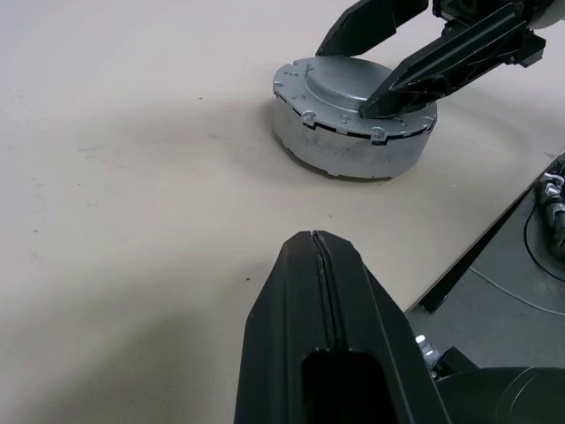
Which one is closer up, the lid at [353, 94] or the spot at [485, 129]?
The lid at [353, 94].

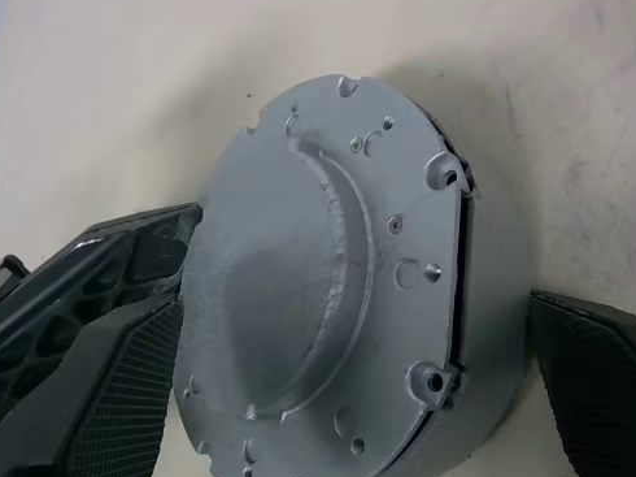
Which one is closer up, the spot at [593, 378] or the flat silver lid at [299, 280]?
The spot at [593, 378].

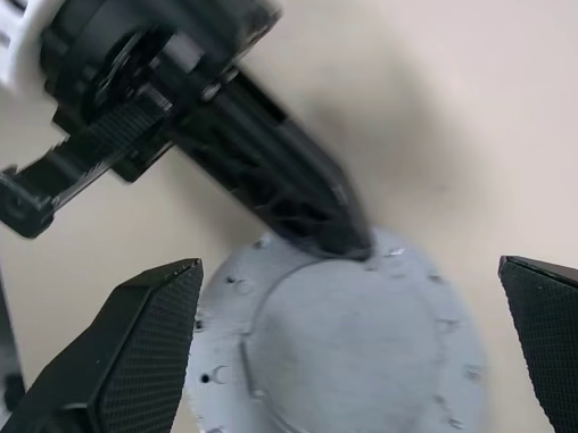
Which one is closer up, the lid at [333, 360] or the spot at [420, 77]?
The lid at [333, 360].

